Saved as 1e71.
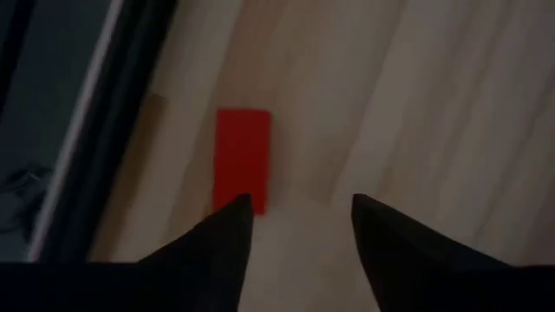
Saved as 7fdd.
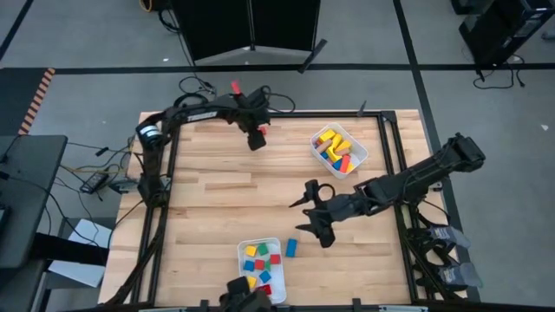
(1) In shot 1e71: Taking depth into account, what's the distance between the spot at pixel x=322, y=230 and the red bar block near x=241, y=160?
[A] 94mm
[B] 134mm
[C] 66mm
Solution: C
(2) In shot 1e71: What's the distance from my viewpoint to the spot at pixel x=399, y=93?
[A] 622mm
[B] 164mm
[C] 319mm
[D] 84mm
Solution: B
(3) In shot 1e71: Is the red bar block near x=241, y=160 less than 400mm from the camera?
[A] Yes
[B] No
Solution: A
